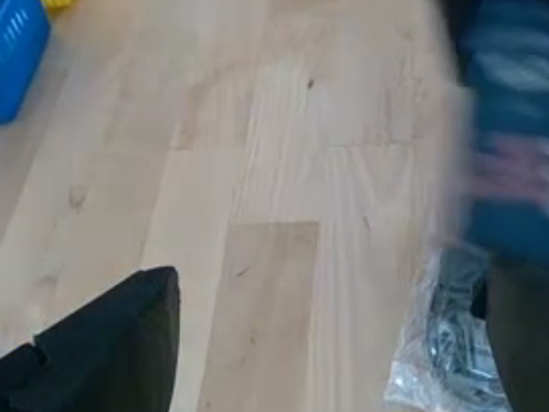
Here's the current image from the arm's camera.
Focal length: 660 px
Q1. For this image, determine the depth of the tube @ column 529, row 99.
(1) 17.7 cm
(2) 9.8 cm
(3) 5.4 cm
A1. (1) 17.7 cm

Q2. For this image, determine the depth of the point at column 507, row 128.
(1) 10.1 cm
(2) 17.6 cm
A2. (2) 17.6 cm

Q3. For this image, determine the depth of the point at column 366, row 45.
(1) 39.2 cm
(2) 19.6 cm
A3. (1) 39.2 cm

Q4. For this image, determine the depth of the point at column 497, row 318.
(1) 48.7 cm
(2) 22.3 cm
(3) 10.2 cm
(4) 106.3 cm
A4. (3) 10.2 cm

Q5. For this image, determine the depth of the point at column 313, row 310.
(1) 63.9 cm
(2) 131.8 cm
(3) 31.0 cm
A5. (3) 31.0 cm

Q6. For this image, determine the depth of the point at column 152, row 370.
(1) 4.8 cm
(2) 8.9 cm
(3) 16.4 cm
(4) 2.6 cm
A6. (2) 8.9 cm

